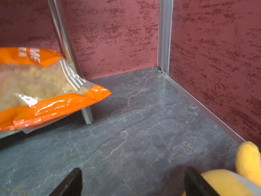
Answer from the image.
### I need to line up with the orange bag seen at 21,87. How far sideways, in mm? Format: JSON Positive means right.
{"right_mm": -154}

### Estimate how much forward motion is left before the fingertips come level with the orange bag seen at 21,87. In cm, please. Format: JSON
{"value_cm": 12.3}

